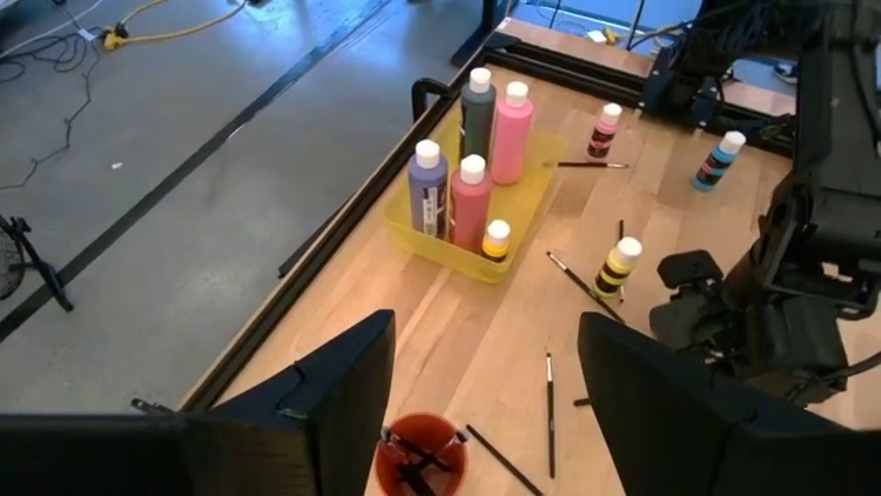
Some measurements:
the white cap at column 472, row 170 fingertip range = 41cm
